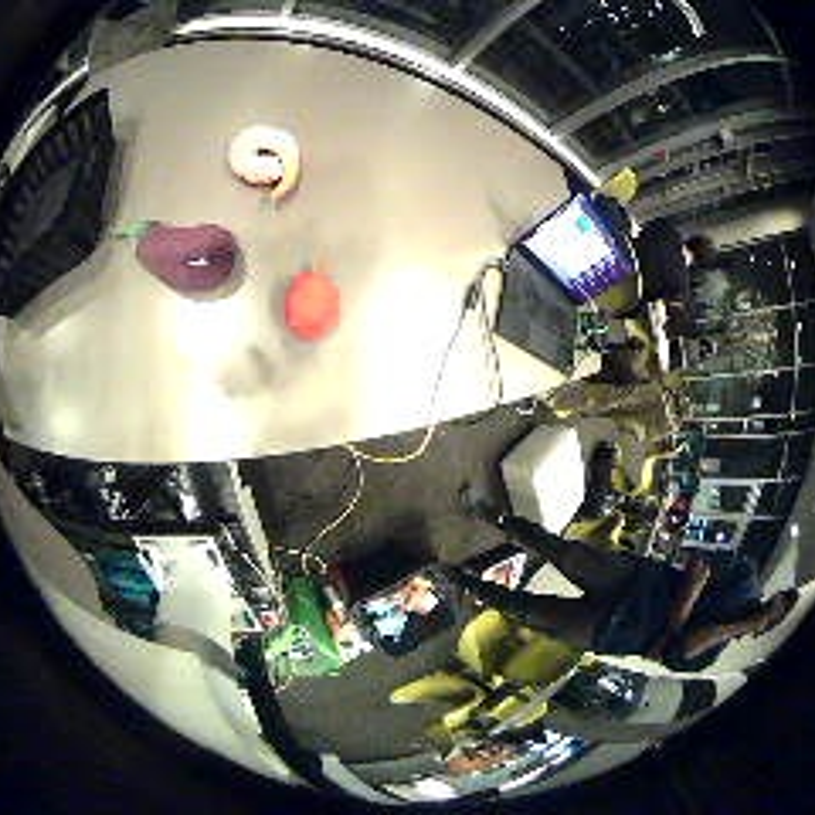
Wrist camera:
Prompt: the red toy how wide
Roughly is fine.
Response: 7 cm

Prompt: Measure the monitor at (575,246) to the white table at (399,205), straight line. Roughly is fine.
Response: 47 cm

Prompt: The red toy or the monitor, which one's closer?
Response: The red toy

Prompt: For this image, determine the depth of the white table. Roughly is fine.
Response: 47 cm

